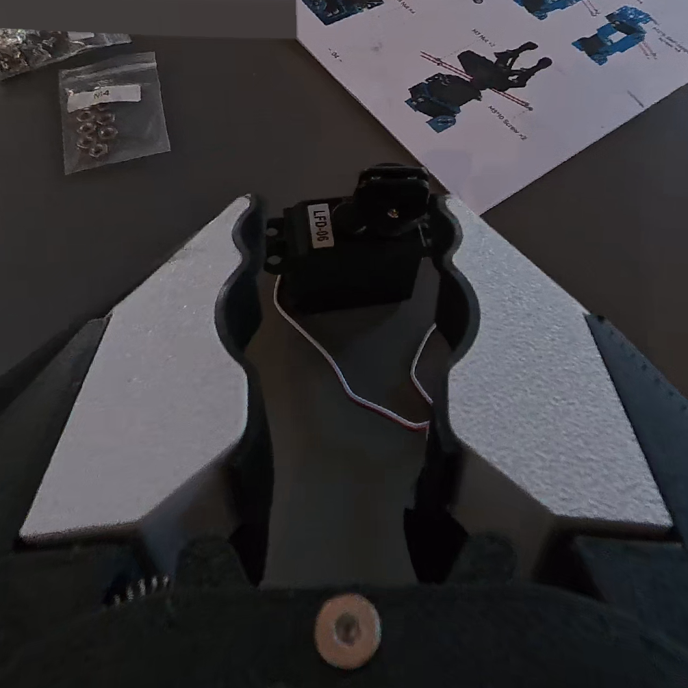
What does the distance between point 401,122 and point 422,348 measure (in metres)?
0.102

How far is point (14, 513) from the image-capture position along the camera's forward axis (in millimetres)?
69

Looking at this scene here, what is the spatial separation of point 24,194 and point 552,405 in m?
0.204

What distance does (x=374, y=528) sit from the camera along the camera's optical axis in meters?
0.166

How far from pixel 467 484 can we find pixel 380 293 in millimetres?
112

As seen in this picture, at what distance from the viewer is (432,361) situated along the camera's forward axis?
0.185 metres

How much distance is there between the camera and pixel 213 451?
75 millimetres

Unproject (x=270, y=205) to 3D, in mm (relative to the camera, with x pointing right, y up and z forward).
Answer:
(-28, 54, 205)

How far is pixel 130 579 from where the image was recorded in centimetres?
6.8

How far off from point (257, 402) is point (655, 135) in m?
0.230

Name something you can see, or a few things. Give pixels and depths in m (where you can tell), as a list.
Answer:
- motor (351, 248): 0.156 m
- thin white-and-red wire (354, 396)

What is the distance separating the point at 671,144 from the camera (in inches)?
8.82

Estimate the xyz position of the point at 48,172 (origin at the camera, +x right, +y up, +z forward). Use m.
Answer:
(-0.114, 0.066, 0.206)

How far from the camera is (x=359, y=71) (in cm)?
23.3

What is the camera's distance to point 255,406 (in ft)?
0.262
